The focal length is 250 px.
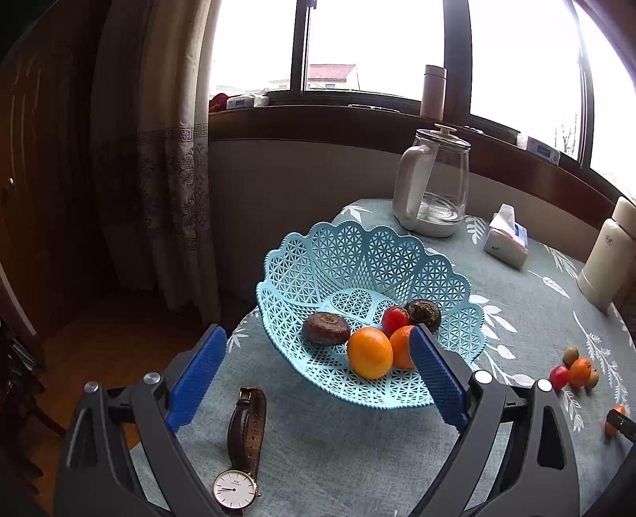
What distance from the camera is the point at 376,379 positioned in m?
0.19

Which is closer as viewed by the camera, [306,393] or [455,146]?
[306,393]

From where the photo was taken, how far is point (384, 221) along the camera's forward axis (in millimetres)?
448

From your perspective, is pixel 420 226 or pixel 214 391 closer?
pixel 214 391

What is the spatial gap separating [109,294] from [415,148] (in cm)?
175.4

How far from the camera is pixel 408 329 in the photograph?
0.20m

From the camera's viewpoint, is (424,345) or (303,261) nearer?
(424,345)

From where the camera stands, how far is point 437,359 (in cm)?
8.3

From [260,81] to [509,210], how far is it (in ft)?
3.01

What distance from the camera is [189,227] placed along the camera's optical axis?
2.656 ft

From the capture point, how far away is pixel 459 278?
0.781 feet

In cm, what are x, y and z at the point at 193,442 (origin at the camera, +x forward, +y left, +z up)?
(12.7, 9.0, -13.4)

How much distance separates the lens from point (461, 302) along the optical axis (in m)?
0.23

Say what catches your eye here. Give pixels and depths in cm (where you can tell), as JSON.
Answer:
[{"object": "tissue pack", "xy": [507, 242], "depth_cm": 35.2}, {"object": "wristwatch", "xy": [242, 437], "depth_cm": 12.7}, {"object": "light blue lattice basket", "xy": [357, 254], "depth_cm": 29.3}, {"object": "glass kettle", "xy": [433, 186]}, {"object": "dark brown fruit", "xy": [326, 327], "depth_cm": 19.9}, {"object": "red tomato", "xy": [394, 318], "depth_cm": 21.9}]

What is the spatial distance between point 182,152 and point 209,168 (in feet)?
0.59

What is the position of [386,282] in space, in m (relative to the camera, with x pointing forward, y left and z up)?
(0.285, -0.085, -0.026)

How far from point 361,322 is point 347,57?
844 millimetres

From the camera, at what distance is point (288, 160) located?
724mm
